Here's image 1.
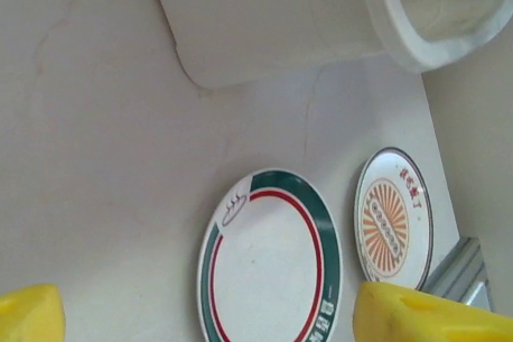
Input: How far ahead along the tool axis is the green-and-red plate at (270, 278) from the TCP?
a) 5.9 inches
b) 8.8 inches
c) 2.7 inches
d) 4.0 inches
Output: b) 8.8 inches
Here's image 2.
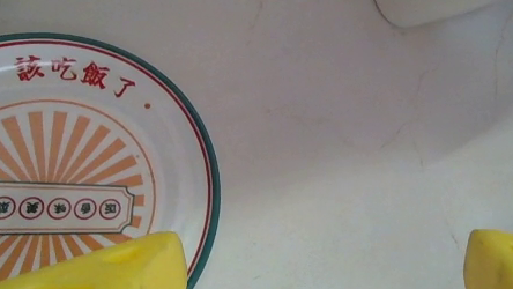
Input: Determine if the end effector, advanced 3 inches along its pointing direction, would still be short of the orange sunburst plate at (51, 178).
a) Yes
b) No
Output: a) Yes
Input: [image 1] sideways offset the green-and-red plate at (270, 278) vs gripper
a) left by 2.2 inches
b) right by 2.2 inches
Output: b) right by 2.2 inches
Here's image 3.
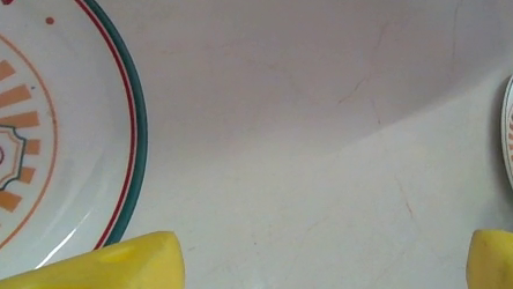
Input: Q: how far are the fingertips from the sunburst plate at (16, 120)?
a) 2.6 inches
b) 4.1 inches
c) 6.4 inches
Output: c) 6.4 inches
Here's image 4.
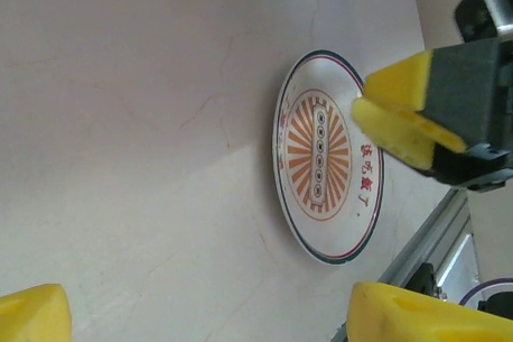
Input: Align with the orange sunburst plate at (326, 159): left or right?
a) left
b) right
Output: b) right
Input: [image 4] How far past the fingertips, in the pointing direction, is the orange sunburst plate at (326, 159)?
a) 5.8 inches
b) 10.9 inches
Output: b) 10.9 inches
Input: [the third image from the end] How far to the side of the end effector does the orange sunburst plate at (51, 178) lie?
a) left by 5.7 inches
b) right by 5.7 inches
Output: a) left by 5.7 inches
